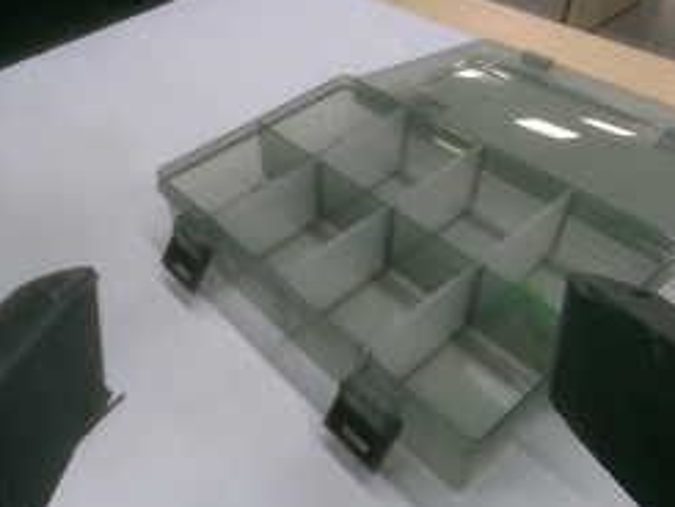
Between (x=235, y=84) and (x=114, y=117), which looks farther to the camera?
(x=235, y=84)

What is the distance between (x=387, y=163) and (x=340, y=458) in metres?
0.166

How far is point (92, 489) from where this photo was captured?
0.217m

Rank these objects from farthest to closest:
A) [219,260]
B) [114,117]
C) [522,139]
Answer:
1. [114,117]
2. [522,139]
3. [219,260]

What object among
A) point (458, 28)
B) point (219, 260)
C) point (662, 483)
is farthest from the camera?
point (458, 28)

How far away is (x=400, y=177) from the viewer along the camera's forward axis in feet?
1.113

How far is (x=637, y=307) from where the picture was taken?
8.5 cm

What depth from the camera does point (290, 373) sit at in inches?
9.94

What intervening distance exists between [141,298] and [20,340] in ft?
0.735

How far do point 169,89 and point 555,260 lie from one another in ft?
0.920

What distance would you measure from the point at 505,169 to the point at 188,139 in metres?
0.194

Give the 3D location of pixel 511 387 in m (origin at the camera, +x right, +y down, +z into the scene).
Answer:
(0.068, 0.053, 0.247)

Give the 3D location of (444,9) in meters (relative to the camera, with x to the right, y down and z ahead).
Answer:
(0.091, -0.210, 0.529)

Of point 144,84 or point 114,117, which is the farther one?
point 144,84

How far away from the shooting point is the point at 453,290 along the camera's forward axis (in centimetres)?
23.7

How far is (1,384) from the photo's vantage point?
5.9 cm

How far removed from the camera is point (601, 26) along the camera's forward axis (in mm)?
1698

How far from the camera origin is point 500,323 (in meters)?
0.250

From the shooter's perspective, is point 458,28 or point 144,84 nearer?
point 144,84

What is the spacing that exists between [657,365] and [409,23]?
0.441 meters

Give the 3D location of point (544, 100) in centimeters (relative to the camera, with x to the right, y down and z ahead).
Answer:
(12.4, -9.3, 38.1)

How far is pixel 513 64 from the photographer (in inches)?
15.96

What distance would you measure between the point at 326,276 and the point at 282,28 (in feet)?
0.955
